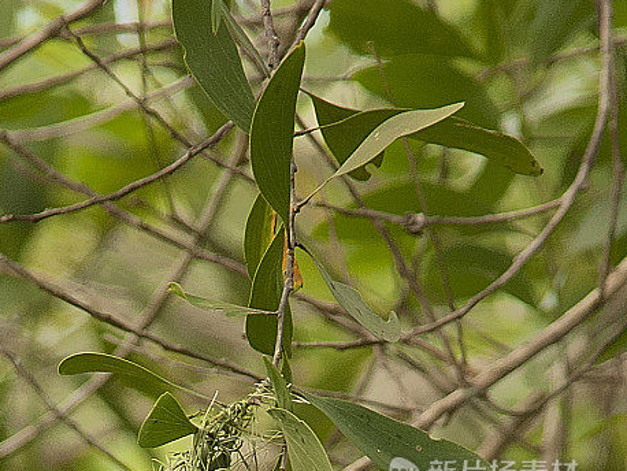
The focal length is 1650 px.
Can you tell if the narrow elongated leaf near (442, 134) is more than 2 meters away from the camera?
No.
